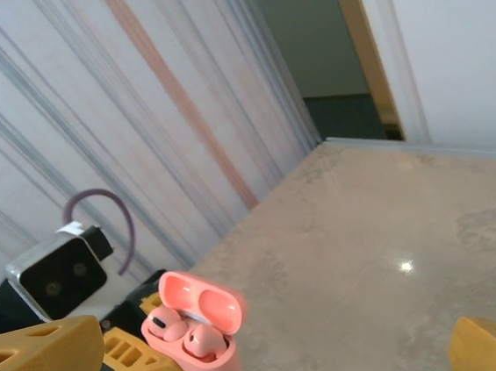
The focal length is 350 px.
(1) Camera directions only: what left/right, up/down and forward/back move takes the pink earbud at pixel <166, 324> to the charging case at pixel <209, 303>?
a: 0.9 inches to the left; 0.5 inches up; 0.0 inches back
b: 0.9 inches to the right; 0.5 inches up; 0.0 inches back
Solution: b
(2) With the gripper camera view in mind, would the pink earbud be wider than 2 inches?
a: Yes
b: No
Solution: b
